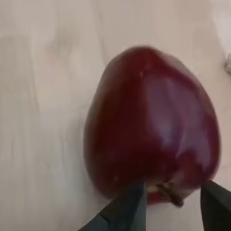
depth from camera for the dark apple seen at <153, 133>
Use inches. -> approximately 4.5in
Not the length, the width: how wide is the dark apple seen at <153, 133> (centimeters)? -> approximately 6.5cm
